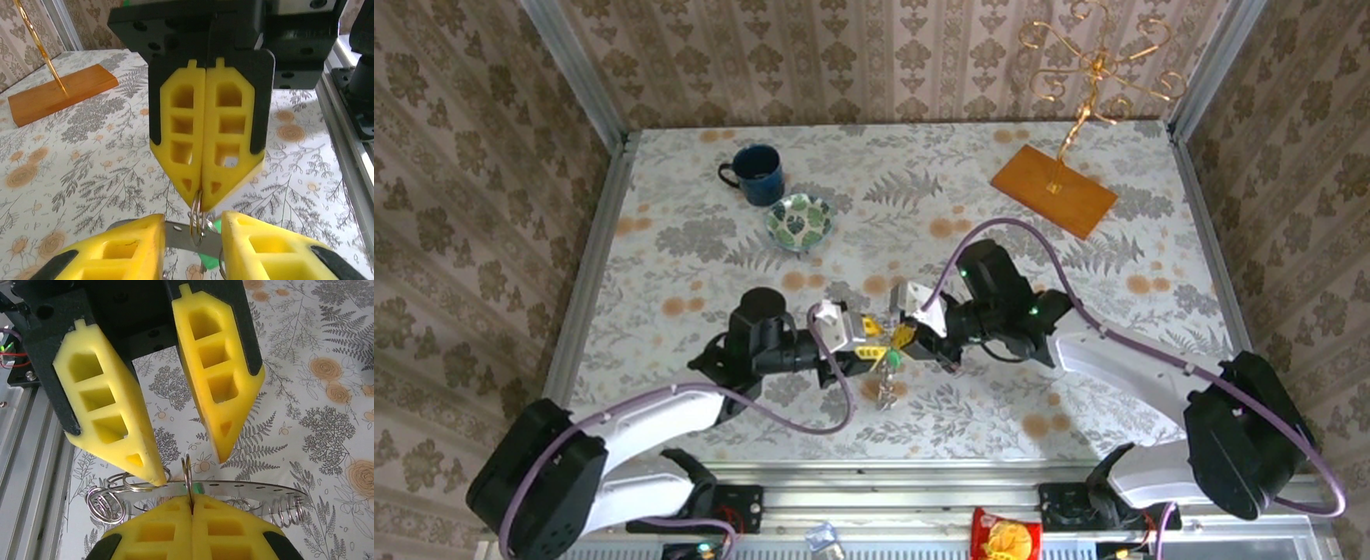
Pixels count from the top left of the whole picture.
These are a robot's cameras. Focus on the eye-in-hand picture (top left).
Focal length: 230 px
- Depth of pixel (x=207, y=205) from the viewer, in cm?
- 9.7 centimetres
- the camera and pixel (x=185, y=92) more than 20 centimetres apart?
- No
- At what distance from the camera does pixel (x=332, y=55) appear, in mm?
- 491 millimetres
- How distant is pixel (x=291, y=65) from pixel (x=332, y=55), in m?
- 0.477 metres
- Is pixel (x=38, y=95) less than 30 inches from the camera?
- Yes
